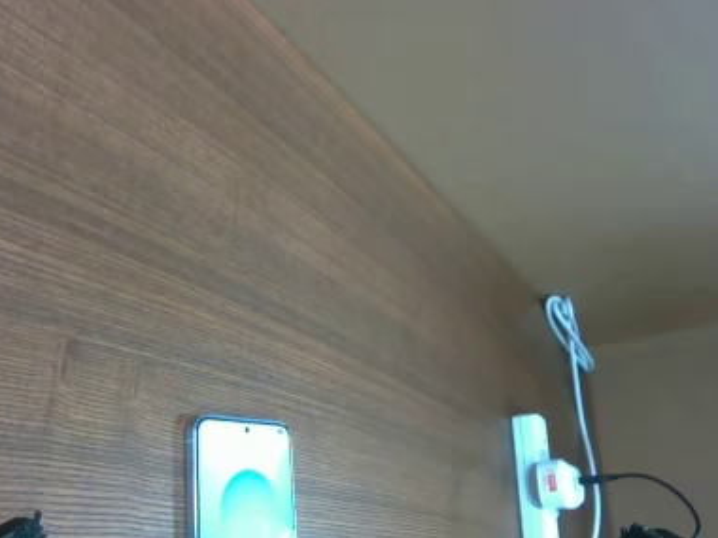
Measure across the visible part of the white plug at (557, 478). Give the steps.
Physical size: about 4.9 cm
Opposite edges: (555, 459), (560, 507)
Size in the image = sqrt((560 - 555)^2 + (507 - 459)^2) = 48 px
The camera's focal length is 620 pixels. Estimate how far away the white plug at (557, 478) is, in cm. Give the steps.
Depth = focal length * physical size / size in the image = 620 * 4.9 / 48 = 63.3 cm
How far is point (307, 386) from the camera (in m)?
0.385
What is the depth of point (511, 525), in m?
0.616
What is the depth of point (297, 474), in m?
0.359
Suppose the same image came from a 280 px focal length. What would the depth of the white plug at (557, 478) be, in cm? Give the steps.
Depth = focal length * physical size / size in the image = 280 * 4.9 / 48 = 28.6 cm
